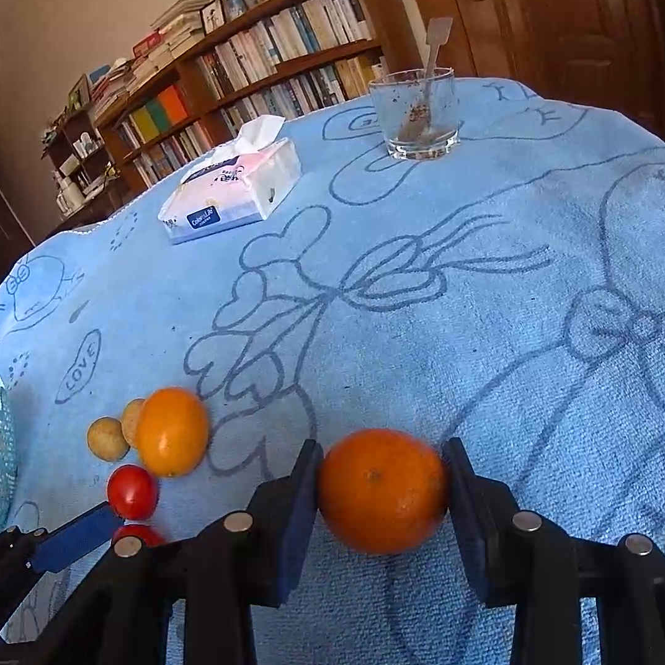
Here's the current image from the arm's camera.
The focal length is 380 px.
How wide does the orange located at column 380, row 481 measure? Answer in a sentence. The real-world width of the orange located at column 380, row 481 is close to 3.7 centimetres.
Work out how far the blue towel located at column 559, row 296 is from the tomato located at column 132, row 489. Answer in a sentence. The real-world distance between the blue towel located at column 559, row 296 and the tomato located at column 132, row 489 is approximately 21.8 centimetres.
